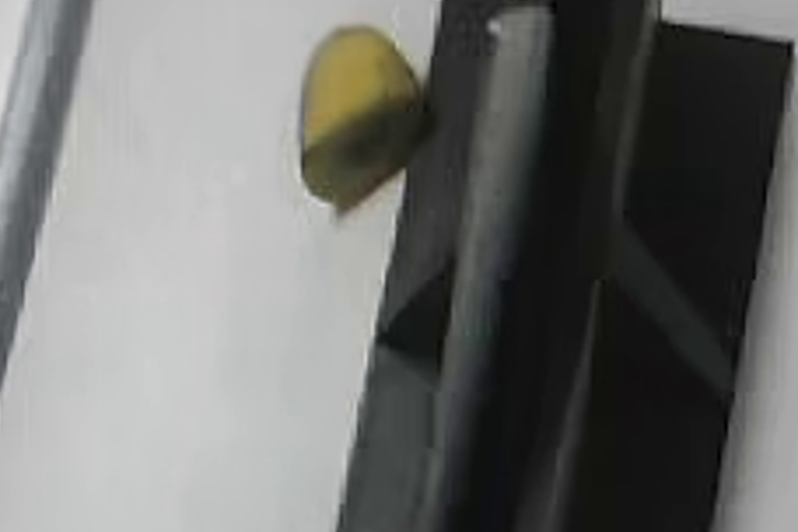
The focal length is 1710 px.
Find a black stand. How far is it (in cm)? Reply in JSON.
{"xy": [558, 484], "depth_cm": 25.8}
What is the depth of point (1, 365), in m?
0.373
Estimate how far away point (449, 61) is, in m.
0.377
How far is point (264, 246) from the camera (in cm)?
37.5
